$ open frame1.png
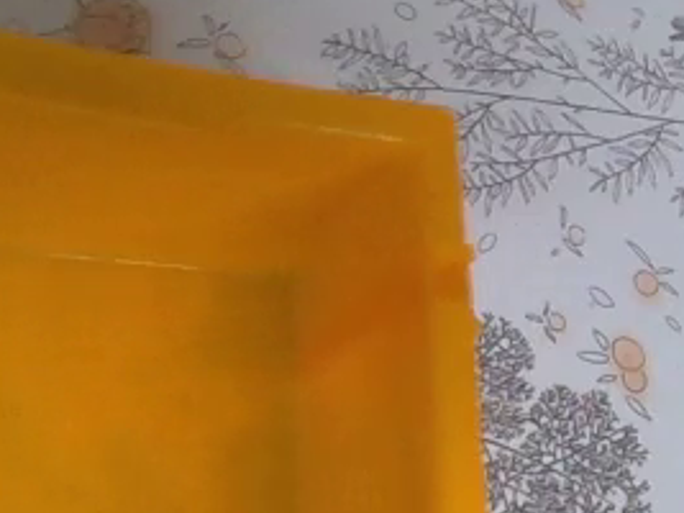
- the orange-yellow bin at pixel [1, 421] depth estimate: 22 centimeters.
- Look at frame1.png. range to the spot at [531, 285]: 28 centimeters.
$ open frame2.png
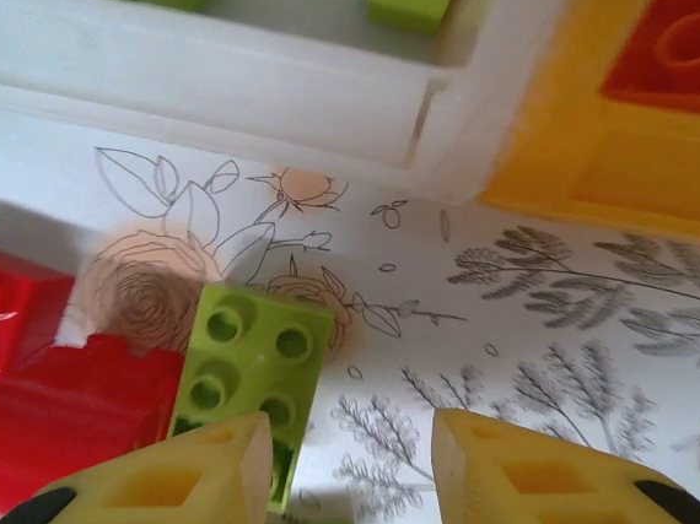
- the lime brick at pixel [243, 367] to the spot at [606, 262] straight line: 10 centimeters.
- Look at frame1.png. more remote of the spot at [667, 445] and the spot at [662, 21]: The spot at [662, 21].
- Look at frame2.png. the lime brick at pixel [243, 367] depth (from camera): 11 centimeters.
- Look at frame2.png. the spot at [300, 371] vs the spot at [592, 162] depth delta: 2 centimeters.
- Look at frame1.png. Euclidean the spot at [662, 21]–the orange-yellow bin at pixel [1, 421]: 24 centimeters.
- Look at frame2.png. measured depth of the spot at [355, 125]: 9 centimeters.
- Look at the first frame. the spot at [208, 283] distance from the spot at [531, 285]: 9 centimeters.
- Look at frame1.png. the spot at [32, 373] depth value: 22 centimeters.
